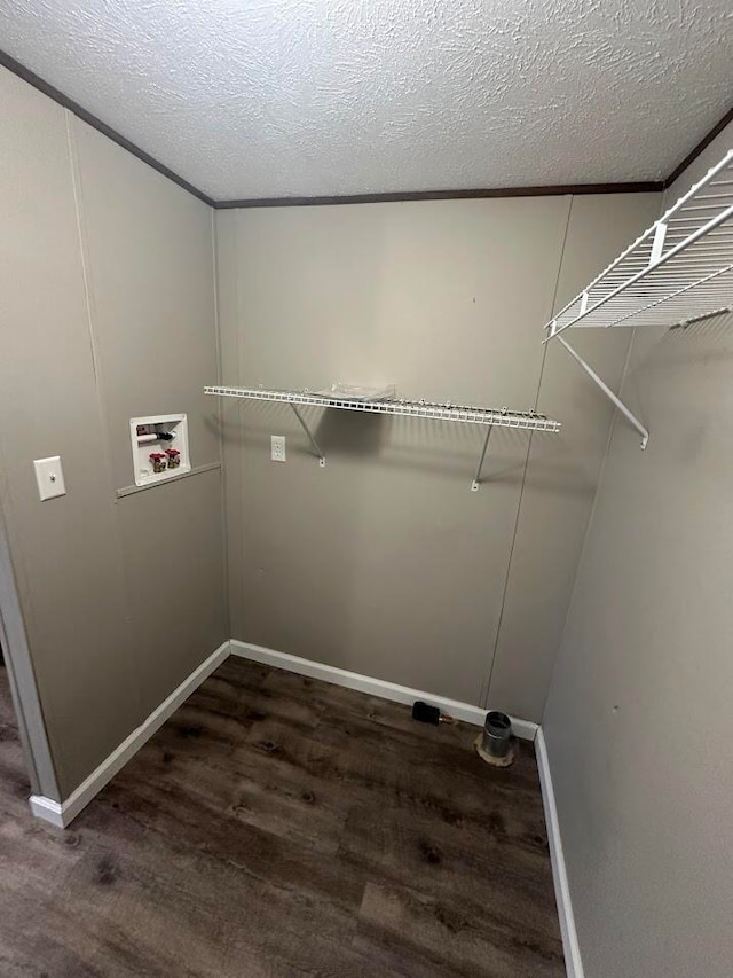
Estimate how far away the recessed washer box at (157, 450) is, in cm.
167.0
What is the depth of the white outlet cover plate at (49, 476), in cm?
122.1
